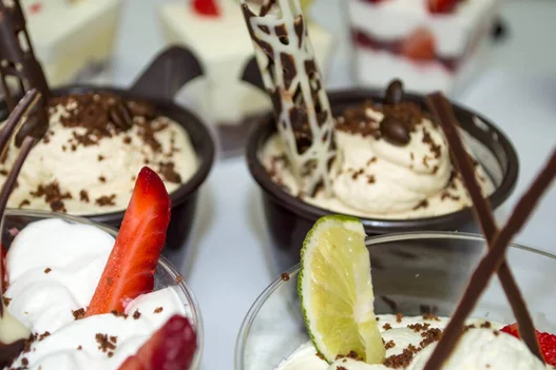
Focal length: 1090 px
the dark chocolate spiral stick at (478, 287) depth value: 22.4 cm
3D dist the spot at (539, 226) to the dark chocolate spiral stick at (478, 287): 14.5 cm
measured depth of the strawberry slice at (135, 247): 25.9 cm
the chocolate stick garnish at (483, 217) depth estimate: 22.4 cm
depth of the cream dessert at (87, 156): 32.6 cm
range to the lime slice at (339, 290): 26.3 cm
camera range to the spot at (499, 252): 22.0 cm
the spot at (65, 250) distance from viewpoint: 27.1 cm
